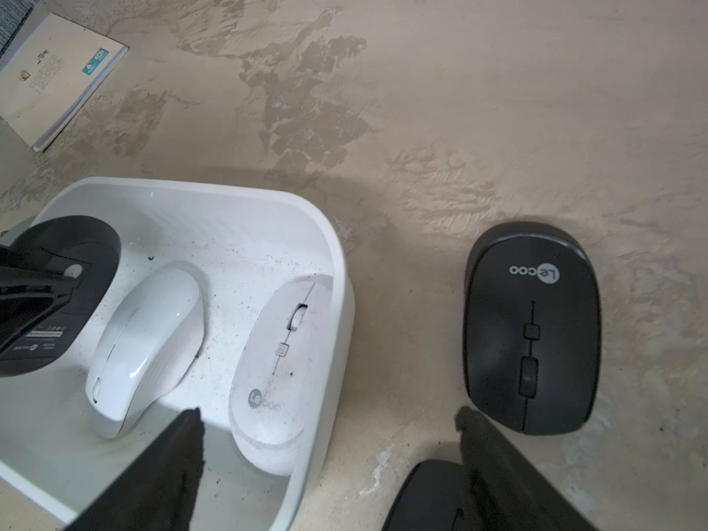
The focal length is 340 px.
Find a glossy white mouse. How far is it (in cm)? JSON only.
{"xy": [150, 349], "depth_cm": 22.5}
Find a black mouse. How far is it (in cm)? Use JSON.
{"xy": [94, 252], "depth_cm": 20.3}
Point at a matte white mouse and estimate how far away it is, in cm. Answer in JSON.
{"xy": [285, 368], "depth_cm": 18.7}
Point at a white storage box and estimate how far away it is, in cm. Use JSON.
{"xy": [338, 264], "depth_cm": 16.0}
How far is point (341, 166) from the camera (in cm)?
26.4
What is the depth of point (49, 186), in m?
0.388
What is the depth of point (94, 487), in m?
0.183
